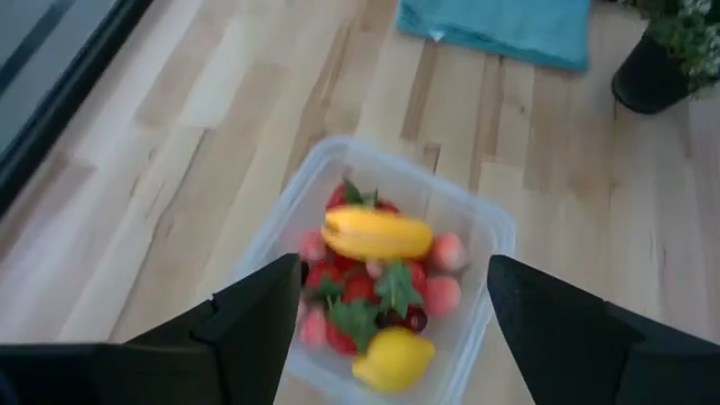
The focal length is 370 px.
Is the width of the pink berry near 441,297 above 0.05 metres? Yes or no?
No
